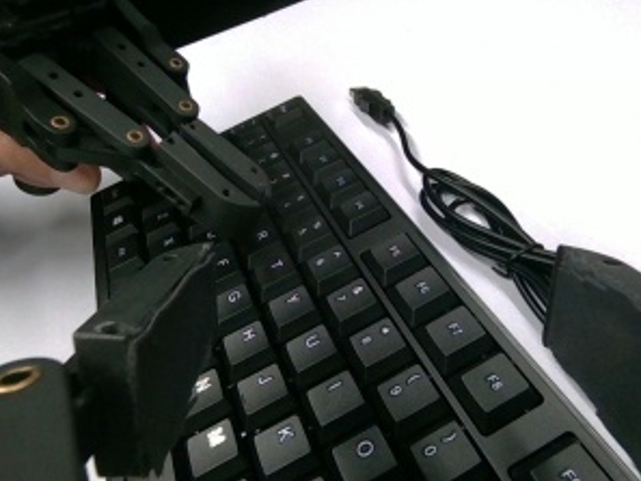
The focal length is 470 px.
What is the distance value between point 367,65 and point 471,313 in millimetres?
215

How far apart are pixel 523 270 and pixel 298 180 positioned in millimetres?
102

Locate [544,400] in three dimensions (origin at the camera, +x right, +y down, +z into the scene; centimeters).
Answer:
(5.9, 4.2, 12.2)

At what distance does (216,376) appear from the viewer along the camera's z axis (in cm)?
15.4

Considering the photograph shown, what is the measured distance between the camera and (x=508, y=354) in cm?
13.4

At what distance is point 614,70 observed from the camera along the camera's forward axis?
241 mm

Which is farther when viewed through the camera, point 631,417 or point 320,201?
point 320,201

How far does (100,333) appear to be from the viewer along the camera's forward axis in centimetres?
6.6

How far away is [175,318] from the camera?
3.03 inches

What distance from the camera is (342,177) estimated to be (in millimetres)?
201

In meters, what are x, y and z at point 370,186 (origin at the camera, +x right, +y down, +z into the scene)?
(0.021, -0.023, 0.199)

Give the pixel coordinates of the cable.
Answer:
(471,212)

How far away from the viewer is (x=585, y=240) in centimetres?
17.4

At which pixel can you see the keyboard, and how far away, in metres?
(331, 333), 0.159 metres

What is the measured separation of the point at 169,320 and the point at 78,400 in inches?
0.65

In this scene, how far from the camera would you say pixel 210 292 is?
0.302 feet

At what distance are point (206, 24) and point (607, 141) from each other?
1.296ft

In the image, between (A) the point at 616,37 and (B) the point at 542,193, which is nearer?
(B) the point at 542,193

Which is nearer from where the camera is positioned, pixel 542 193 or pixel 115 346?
pixel 115 346
